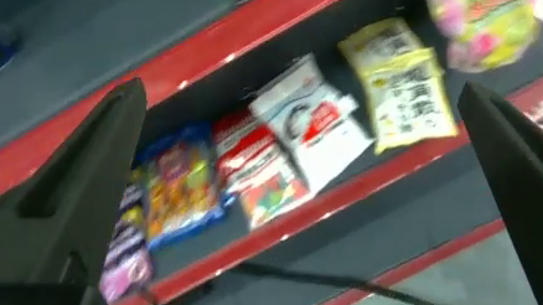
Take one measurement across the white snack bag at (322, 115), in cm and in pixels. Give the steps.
Real size ≈ 15.1 cm
Opposite edges: (284, 144), (348, 96)
Apparent size = sqrt((348 - 284)^2 + (144 - 96)^2) = 80 px
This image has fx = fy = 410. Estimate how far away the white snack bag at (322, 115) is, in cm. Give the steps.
Distance from the camera = focal length * real size / apparent size = 410 * 15.1 / 80 = 77.4 cm
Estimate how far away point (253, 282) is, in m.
1.079
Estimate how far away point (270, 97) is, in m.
0.801
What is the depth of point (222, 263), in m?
0.743
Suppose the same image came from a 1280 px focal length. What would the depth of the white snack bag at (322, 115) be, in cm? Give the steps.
Distance from the camera = focal length * real size / apparent size = 1280 * 15.1 / 80 = 241.6 cm
